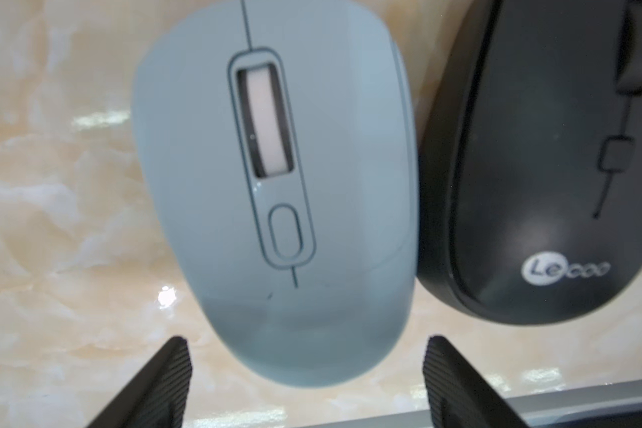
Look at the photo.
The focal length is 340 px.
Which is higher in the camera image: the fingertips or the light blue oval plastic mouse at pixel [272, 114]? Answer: the light blue oval plastic mouse at pixel [272, 114]
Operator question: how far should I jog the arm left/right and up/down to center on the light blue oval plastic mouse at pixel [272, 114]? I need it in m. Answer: 0.007 metres to the left / 0.068 metres up
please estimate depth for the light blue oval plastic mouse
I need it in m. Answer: 0.063 metres
